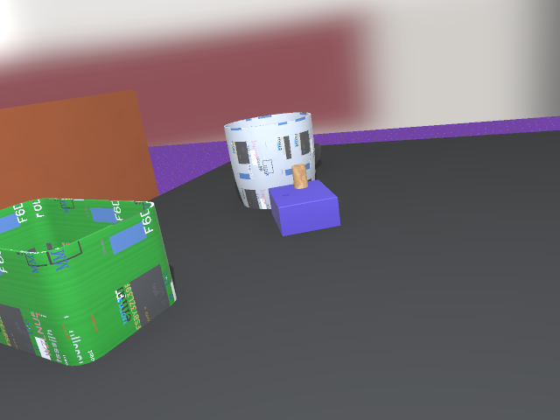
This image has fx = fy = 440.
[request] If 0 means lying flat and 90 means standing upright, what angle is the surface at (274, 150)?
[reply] approx. 89°
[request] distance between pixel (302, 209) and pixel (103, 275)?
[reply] approx. 18.6 cm
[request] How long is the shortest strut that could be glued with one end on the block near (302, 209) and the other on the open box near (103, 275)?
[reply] approx. 11.6 cm
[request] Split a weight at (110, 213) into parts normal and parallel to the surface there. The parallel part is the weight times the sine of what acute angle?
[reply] approx. 90°
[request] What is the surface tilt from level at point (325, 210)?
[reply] approx. 90°
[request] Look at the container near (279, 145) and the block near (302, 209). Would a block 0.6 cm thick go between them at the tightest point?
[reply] yes
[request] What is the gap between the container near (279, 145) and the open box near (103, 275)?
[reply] approx. 17.2 cm
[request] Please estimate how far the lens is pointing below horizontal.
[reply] approx. 18°
